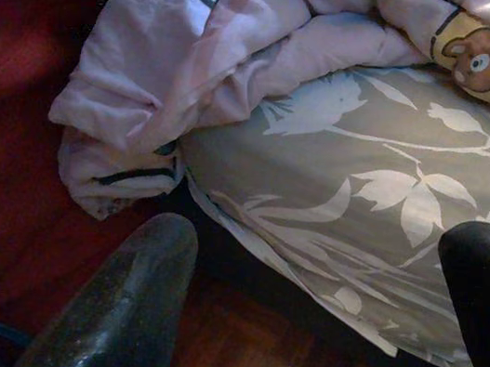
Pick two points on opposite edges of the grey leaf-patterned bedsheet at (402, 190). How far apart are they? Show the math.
Real span ~ 25.4 cm
Edges: (319, 301), (472, 100)
Span in the image = sqrt((472 - 319)**2 + (301 - 100)**2) = 253 px
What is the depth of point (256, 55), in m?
0.272
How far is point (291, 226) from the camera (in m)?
0.361
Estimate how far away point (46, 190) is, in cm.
39.4
